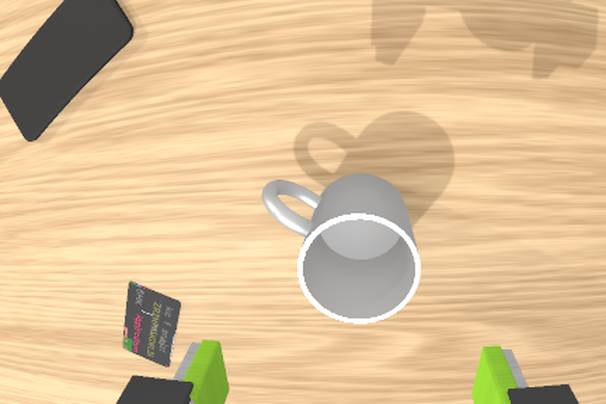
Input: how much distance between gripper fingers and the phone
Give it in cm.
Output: 32.2 centimeters
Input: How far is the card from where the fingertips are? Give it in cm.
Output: 30.0 centimeters
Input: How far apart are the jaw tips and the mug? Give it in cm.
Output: 19.3 centimeters
